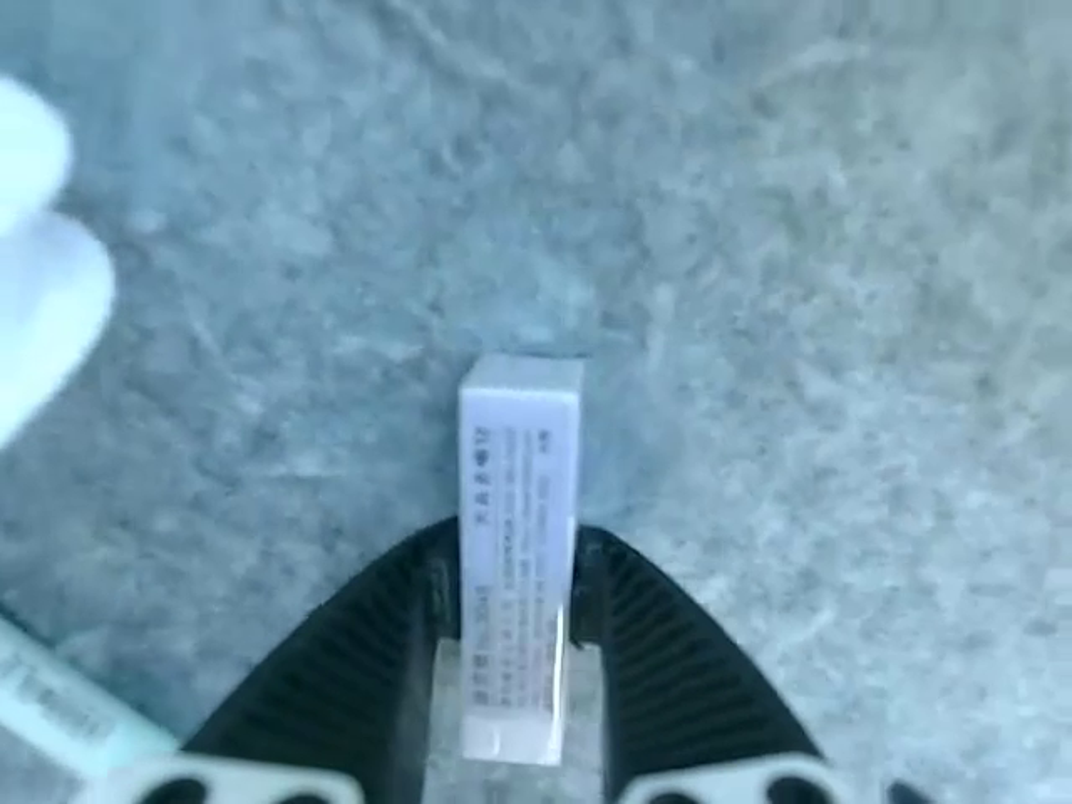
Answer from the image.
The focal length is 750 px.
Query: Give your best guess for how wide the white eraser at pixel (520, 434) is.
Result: 1.6 centimetres.
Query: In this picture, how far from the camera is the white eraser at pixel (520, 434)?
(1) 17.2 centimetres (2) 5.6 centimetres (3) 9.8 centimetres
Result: 3
